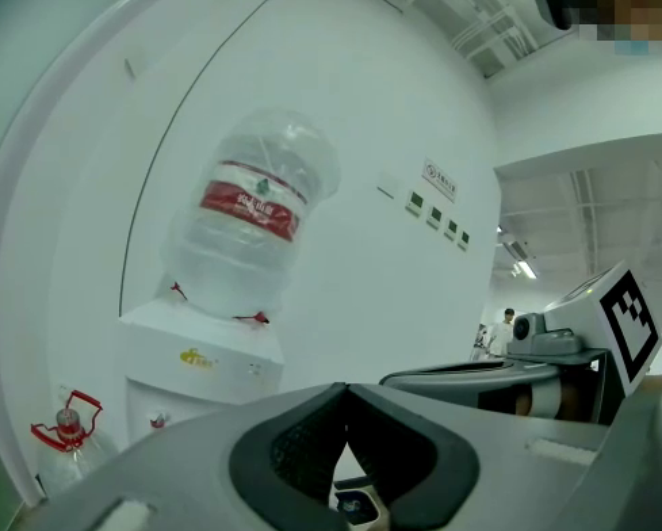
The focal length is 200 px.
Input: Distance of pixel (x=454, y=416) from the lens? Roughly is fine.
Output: 2 inches
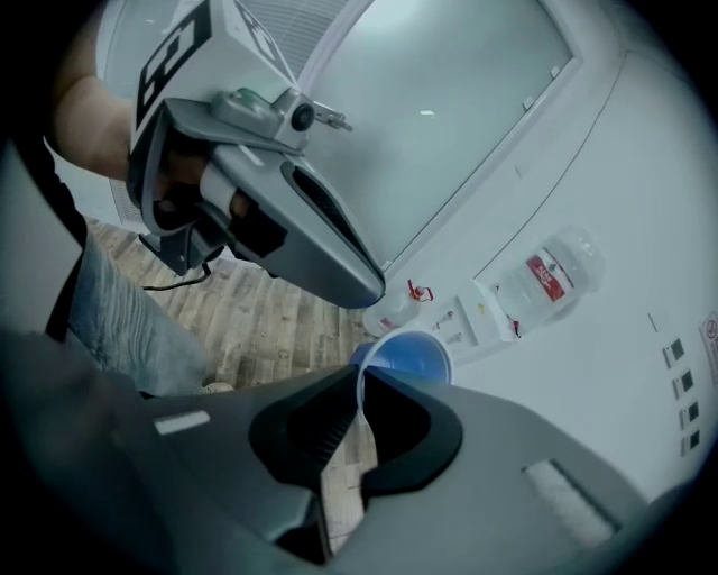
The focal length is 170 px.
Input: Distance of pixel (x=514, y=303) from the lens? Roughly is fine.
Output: 21 inches
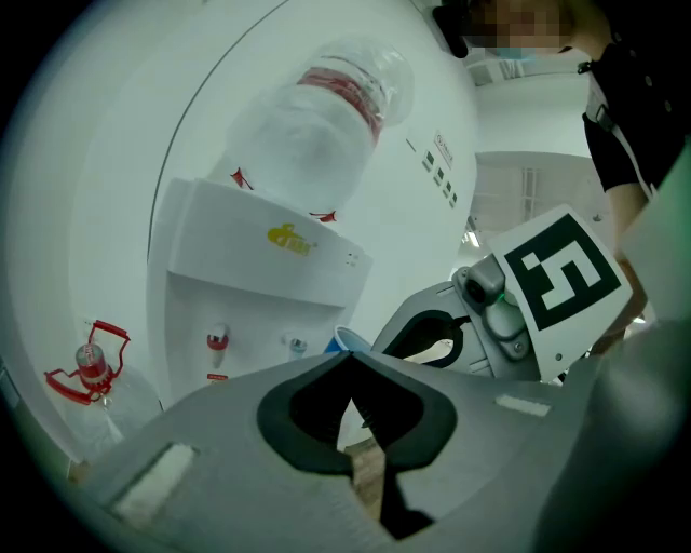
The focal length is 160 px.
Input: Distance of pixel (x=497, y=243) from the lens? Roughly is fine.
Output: 3 inches
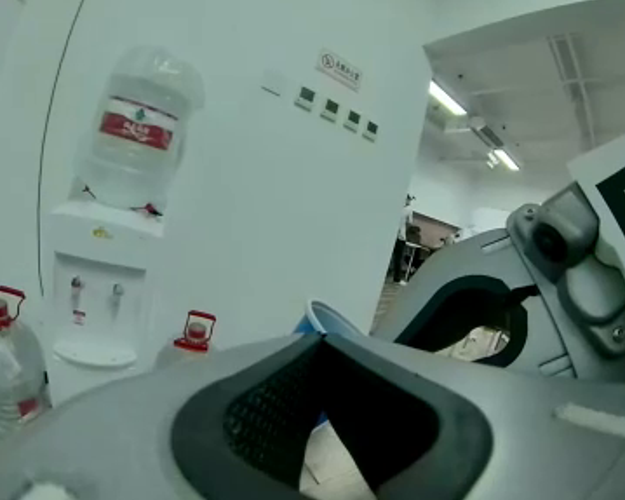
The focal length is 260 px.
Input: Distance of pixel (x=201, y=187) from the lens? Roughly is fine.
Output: 35 inches
